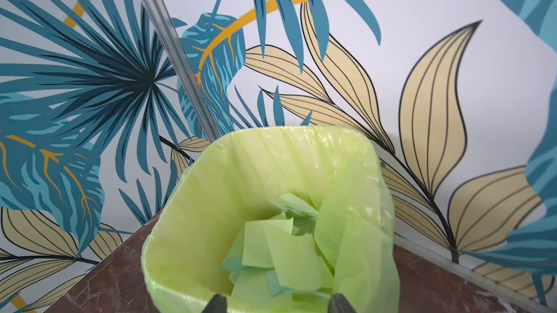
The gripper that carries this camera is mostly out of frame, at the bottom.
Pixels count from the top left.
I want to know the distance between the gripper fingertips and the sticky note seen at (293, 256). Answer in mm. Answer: 171 mm
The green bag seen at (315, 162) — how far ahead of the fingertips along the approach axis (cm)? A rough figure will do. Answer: 21 cm
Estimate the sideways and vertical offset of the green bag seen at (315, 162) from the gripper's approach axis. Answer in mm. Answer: Right: 50 mm, down: 26 mm
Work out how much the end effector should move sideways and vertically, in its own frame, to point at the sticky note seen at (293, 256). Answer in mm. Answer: Right: 19 mm, down: 106 mm
